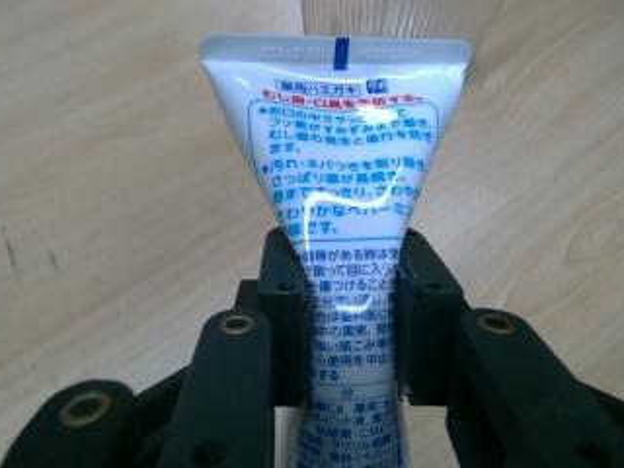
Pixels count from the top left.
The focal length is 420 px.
From the camera's point of view, which is nearer: pixel (472,172) or pixel (369,365)? Use a full sentence. Looking at pixel (472,172) and pixel (369,365), what sits nearer the lens is pixel (369,365).
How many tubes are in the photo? There is one tube.
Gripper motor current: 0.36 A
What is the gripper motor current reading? The gripper motor current is 0.36 A.
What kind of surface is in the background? A light wood-grain surface
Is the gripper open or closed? The gripper is closed on the item between its fingers.
Which one's further back, the white toothpaste tube seen at (342,166) or pixel (57,301)? Use a full sentence. From the camera's viewpoint, the farther of the white toothpaste tube seen at (342,166) and pixel (57,301) is pixel (57,301).
